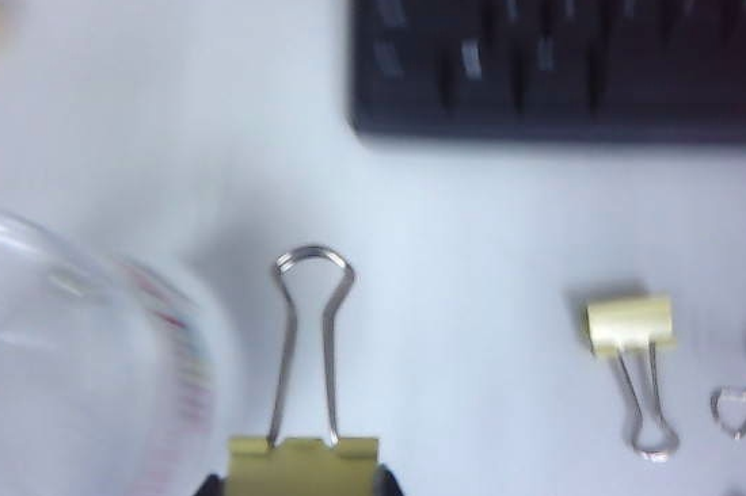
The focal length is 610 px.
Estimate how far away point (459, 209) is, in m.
0.216
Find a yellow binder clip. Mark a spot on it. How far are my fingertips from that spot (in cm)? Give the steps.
Where the fingertips would meet: at (302, 492), depth ≈ 9.5 cm
Yellow binder clip: at (624, 325), depth ≈ 19.7 cm
Ahead = object depth - fingertip depth = 19.7 - 9.5 = 10.2 cm
Right of the fingertips ≈ 9.3 cm
Down from the fingertips ≈ -1.2 cm
Straight-line distance = √(ahead² + right² + down²) = √(10.2² + 9.3² + (-1.2)²) = 13.9 cm
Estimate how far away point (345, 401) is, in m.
0.205
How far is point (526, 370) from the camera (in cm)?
20.1
